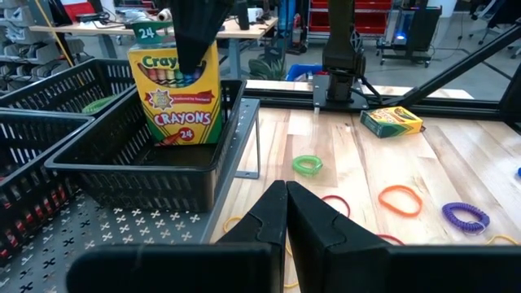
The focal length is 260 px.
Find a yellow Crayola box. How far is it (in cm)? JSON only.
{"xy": [391, 121], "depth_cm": 53.1}
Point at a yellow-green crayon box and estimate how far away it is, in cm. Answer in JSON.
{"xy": [180, 97], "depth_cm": 23.9}
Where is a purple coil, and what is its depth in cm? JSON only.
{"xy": [467, 226], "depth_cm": 34.3}
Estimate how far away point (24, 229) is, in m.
0.172
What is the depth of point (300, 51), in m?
3.555
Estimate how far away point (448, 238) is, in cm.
33.4
